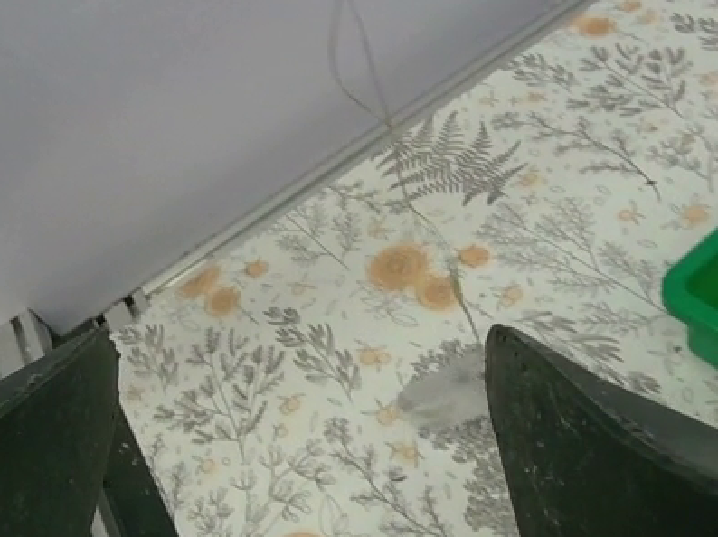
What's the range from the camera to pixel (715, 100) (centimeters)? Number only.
54.5
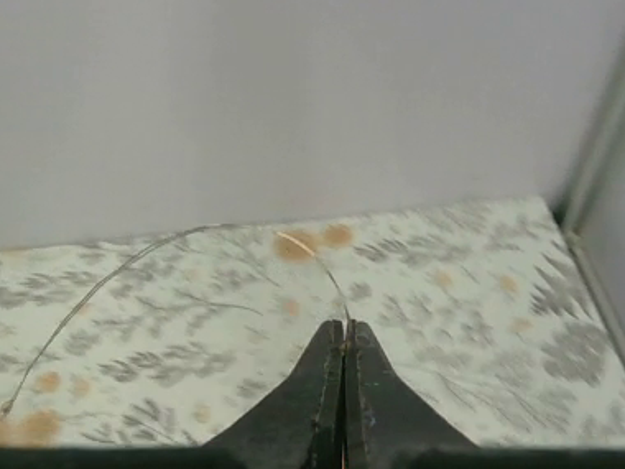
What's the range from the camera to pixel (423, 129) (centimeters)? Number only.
54.8
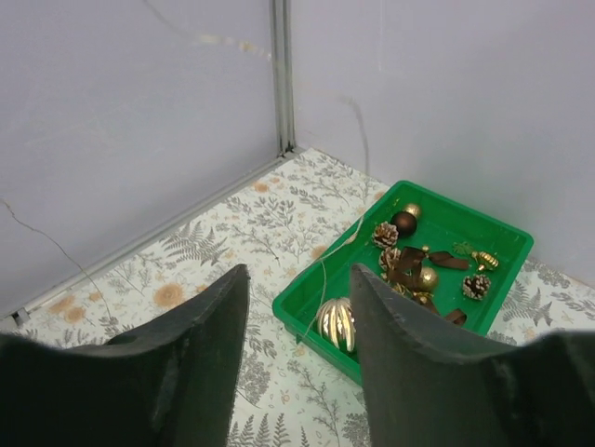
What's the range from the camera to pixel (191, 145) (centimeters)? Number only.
72.4
